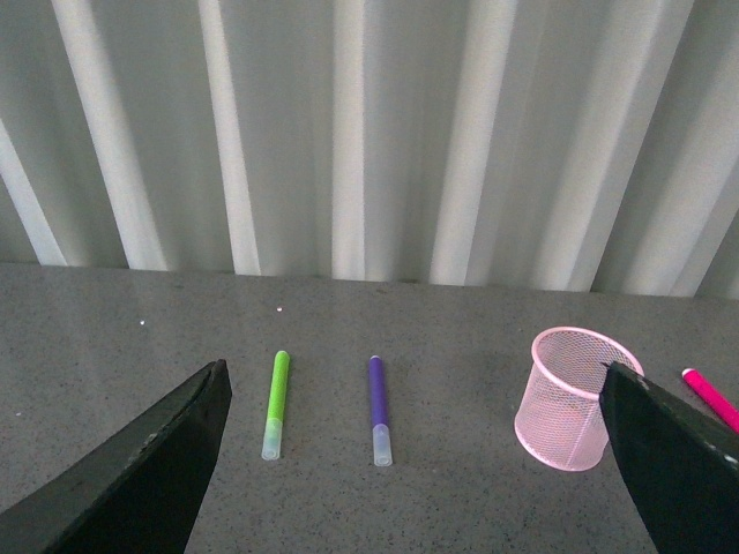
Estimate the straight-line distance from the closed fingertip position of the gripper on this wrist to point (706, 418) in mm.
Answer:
55

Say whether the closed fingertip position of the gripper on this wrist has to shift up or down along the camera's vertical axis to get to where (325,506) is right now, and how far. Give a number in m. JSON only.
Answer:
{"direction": "down", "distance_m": 0.158}

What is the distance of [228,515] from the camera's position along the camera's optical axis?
0.36 m

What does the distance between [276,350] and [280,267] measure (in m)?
0.18

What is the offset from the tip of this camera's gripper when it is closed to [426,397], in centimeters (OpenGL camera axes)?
(5.1, -9.7, -37.9)

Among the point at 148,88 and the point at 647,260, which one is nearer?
the point at 148,88

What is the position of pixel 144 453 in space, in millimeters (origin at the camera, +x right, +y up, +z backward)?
(-34, -26, -69)

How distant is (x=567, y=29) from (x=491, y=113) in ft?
0.42

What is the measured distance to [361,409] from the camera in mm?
462

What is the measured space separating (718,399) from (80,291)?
78.4 cm

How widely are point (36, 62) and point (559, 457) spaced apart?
2.375 ft

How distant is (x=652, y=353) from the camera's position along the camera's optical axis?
56.2 cm

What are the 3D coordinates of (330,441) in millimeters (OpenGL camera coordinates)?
(-36, -146, -426)

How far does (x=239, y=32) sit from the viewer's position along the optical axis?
49.6 centimetres

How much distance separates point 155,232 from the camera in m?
0.64

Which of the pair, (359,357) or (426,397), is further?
(359,357)

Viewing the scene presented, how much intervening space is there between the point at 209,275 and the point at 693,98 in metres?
0.68

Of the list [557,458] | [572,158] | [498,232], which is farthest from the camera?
[498,232]

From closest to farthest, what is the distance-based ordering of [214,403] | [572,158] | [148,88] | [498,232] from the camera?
1. [214,403]
2. [148,88]
3. [572,158]
4. [498,232]

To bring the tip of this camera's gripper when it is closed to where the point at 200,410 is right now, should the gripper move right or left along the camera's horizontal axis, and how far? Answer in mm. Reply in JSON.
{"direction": "left", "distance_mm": 40}

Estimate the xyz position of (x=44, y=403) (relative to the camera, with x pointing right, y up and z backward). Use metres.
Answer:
(-0.322, -0.119, -0.452)

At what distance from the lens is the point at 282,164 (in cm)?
60.6

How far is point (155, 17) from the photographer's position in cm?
52.5

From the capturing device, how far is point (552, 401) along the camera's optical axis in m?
0.38

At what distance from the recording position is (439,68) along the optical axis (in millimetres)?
550

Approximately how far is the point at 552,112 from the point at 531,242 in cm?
19.2

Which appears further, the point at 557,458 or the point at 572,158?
the point at 572,158
